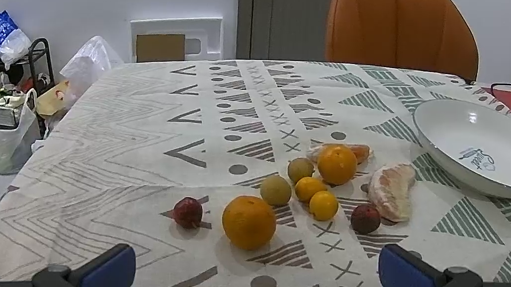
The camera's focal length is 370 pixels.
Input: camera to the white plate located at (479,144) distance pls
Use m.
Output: 0.439
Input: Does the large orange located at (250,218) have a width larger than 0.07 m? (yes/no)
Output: no
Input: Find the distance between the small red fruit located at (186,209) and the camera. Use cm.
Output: 29.2
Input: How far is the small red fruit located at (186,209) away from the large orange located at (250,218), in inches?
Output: 2.2
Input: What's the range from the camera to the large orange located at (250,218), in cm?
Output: 27.0
